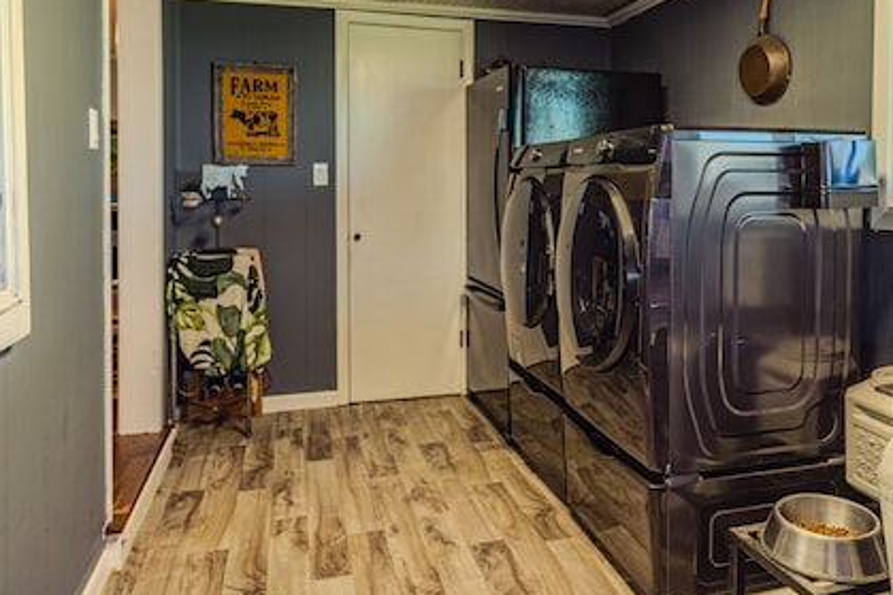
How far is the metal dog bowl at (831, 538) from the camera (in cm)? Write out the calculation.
Edges: (761, 539), (883, 539)
Physical span ≈ 32.3 cm
Apparent span = 883 - 761 = 122 px
Focal length ≈ 730 px
Distance from the camera = focal length * physical span / apparent span = 730 * 32.3 / 122 = 193.3 cm
